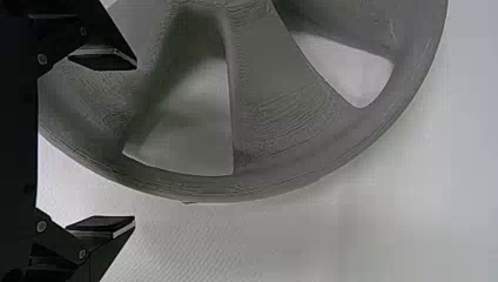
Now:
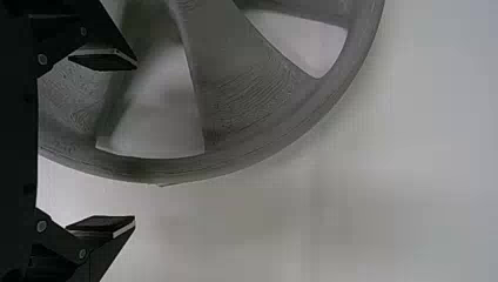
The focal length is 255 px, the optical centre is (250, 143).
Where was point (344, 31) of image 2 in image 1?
[391, 62]
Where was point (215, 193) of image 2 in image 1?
[240, 216]
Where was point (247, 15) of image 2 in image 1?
[294, 37]
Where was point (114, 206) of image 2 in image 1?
hidden
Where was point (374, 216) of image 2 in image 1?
[408, 262]
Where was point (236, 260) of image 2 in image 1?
out of view
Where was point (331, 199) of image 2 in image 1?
[363, 237]
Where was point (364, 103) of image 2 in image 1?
[406, 139]
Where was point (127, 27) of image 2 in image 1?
[172, 37]
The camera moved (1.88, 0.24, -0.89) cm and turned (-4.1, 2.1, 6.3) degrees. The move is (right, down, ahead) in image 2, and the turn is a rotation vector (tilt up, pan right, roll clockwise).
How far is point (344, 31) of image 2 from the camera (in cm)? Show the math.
Same point in image 1: (391, 62)
Lens distortion: small
Without the rotation = (391, 62) rotated by (4.1, -2.1, -6.3) degrees = (372, 28)
Parallax in x = 372 - 344 = 28 px
Pixels from centre = 372 - 250 = 122 px
Depth = (focal length * move right - pixels from centre * move ahead) / parallax = (255 * 1.88 - 122 * (-0.89)) / 28 = (479.4 - (-108.58)) / 28 = 587.98 / 28 = 21.0 cm
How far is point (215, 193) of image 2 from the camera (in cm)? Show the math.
Same point in image 1: (240, 216)
Lens distortion: small
Without the rotation = (240, 216) rotated by (4.1, -2.1, -6.3) degrees = (238, 198)
Parallax in x = 238 - 215 = 23 px
Pixels from centre = 238 - 250 = -12 px
Depth = (focal length * move right - pixels from centre * move ahead) / parallax = (255 * 1.88 - (-12) * (-0.89)) / 23 = (479.4 - 10.68) / 23 = 468.72 / 23 = 20.4 cm
